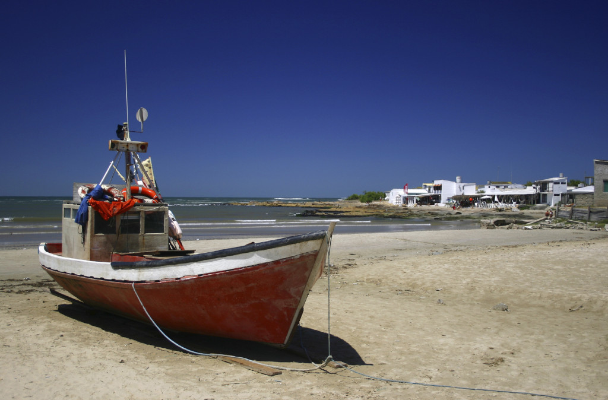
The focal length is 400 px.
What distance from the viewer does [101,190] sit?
7.02m

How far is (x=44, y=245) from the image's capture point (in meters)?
8.84

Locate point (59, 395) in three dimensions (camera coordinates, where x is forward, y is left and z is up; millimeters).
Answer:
(4398, 2697, -2154)

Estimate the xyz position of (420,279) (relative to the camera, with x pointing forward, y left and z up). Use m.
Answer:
(10.77, -3.14, -2.14)

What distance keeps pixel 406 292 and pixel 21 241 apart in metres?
19.8

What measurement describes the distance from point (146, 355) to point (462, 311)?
601 cm

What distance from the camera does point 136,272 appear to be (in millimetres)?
5691

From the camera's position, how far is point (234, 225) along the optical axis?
35250 millimetres

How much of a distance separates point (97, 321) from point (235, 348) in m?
3.01

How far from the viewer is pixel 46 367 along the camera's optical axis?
509 cm

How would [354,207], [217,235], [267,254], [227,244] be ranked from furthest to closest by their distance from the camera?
1. [354,207]
2. [217,235]
3. [227,244]
4. [267,254]

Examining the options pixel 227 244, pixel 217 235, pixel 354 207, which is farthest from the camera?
pixel 354 207

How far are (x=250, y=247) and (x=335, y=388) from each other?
6.42ft

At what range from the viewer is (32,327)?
670 cm

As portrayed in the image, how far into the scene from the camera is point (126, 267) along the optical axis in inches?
228

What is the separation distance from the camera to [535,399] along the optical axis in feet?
14.7

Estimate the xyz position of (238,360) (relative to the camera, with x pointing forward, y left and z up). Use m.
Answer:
(5.35, 0.88, -2.15)

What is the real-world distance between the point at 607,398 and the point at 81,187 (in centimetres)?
889

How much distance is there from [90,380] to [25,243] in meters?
18.6

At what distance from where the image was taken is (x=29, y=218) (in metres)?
37.7

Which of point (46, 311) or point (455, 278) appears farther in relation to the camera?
point (455, 278)

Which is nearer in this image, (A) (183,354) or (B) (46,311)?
(A) (183,354)

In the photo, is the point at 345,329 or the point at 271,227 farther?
the point at 271,227
